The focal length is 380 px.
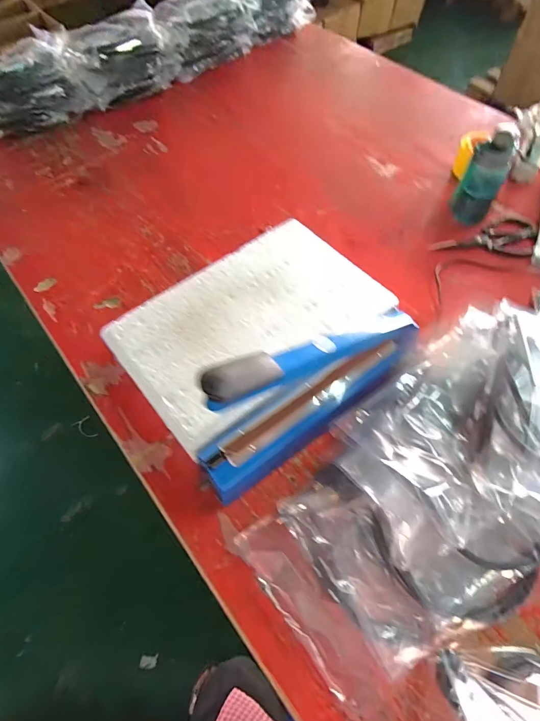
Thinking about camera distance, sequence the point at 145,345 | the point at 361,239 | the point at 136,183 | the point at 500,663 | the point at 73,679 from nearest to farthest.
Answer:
the point at 500,663 < the point at 145,345 < the point at 361,239 < the point at 136,183 < the point at 73,679

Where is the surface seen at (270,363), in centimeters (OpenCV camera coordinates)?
(0.1, 0.6, 41.9)

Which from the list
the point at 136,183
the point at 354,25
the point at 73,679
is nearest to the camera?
the point at 136,183

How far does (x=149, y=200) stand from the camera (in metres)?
0.888

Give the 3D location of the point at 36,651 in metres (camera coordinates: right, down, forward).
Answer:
(-0.670, 0.836, 1.055)

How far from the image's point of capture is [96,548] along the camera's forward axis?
120.4 centimetres

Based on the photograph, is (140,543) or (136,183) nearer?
(136,183)

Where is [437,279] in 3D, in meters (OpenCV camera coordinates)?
(0.321, -0.151, 0.737)

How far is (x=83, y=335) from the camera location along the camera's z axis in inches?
28.15

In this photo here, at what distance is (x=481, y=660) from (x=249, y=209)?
34.14 inches

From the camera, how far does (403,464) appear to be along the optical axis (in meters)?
0.478

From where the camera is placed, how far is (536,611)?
44.1 cm

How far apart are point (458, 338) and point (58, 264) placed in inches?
30.20

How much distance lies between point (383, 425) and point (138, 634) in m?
1.116

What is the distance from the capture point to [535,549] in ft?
1.498

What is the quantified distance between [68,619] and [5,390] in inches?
32.86

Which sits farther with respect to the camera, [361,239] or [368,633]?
[361,239]

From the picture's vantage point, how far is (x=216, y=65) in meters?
1.181

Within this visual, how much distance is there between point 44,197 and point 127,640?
1.216 meters

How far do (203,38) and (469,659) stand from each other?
1428 millimetres

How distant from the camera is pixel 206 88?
3.687 ft

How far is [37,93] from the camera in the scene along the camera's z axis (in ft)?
3.229

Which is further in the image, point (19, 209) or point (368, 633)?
point (19, 209)
